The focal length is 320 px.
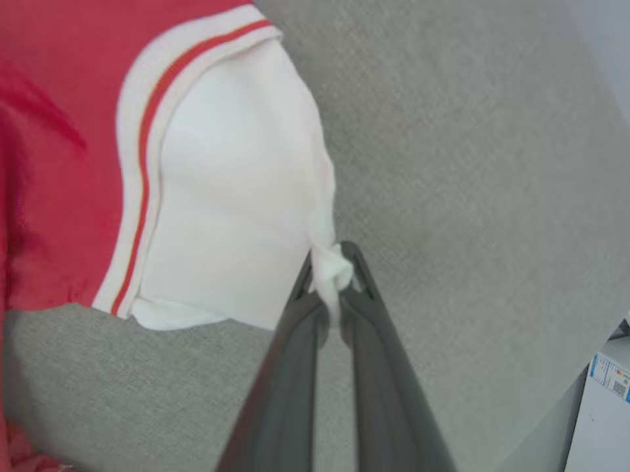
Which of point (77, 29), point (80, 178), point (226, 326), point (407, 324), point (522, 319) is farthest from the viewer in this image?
point (522, 319)

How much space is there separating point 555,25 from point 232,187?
19.2 cm

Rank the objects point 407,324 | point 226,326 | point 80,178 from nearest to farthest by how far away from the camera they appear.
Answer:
point 80,178, point 226,326, point 407,324

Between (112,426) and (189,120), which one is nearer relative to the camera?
(189,120)

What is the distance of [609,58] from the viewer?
0.321 m

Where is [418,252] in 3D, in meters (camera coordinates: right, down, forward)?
(0.069, 0.011, 0.210)

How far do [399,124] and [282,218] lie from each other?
0.307 feet

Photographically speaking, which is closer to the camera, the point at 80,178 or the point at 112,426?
the point at 80,178

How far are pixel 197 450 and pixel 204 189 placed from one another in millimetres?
172

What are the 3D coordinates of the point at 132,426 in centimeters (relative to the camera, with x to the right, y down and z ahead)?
(-11.1, 11.6, 19.5)

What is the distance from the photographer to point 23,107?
5.76 inches

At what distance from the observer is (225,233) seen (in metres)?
0.164

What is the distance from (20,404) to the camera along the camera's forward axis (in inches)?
6.99

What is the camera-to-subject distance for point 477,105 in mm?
202

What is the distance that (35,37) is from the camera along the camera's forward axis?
0.134 m

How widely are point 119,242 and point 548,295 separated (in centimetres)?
29.4

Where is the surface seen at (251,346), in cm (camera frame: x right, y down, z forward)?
(-3.8, 6.7, 19.5)

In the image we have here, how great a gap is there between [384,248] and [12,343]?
8.30 inches

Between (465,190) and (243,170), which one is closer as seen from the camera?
(243,170)

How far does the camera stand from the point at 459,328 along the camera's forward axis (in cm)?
23.6

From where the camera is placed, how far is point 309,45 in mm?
166

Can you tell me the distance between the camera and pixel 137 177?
6.05 inches

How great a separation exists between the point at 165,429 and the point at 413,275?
7.31 inches
